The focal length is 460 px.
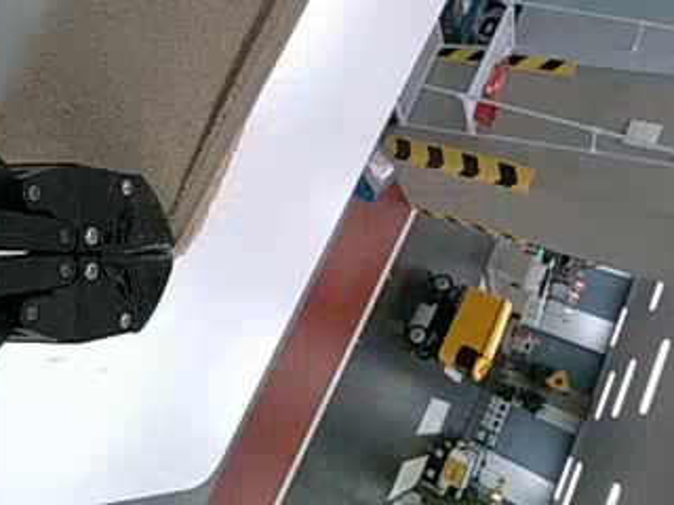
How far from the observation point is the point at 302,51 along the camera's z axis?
0.492 metres

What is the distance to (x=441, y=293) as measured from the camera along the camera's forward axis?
4.270 metres

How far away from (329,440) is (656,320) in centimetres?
829.5

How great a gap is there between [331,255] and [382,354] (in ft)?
5.356

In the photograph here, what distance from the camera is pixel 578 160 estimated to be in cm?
212.0

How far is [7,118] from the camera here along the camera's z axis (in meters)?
0.263

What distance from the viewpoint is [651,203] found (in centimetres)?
195.8

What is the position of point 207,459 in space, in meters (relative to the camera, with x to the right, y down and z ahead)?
(-0.169, 0.271, 0.590)

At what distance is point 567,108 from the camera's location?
87.77 inches

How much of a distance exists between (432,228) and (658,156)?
1993 mm

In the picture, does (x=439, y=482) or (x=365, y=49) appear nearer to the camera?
(x=365, y=49)

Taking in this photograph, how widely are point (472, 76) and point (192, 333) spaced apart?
2.408 meters

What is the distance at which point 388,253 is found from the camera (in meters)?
3.192

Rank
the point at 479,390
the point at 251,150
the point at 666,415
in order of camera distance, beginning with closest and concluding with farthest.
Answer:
the point at 251,150
the point at 666,415
the point at 479,390

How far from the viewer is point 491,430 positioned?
1294.8 cm

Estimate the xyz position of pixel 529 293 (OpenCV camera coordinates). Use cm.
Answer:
(323.6, 69.3, 777.0)

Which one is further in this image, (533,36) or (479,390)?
(479,390)

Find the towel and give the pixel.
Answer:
(133, 95)
